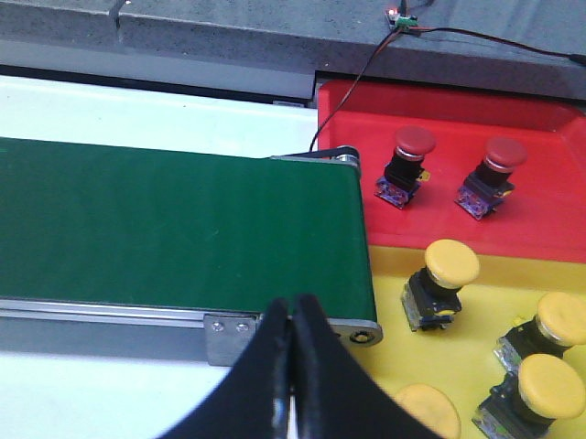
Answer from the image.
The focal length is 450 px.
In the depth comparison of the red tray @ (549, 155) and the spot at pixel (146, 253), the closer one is the spot at pixel (146, 253).
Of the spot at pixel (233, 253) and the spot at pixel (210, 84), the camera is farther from the spot at pixel (210, 84).
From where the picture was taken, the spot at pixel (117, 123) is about 51 cm away.
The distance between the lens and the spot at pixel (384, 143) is 52 cm.
